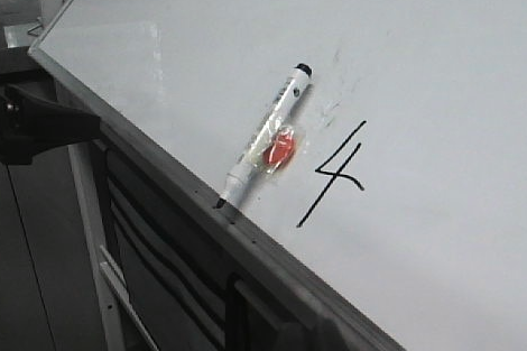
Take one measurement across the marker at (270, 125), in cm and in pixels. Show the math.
True size ≈ 12.1 cm
Edge pixels: (226, 201), (306, 65)
Apparent size = √((306 − 226)² + (201 − 65)²) = 158 px
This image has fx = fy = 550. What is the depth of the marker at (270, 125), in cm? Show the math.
Distance from the camera = focal length × true size / apparent size = 550 × 12.1 / 158 = 42.1 cm
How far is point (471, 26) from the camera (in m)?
0.37
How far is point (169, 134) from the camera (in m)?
0.53
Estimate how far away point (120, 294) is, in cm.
102.4
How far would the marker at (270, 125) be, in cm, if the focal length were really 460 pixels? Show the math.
Distance from the camera = focal length × true size / apparent size = 460 × 12.1 / 158 = 35.2 cm
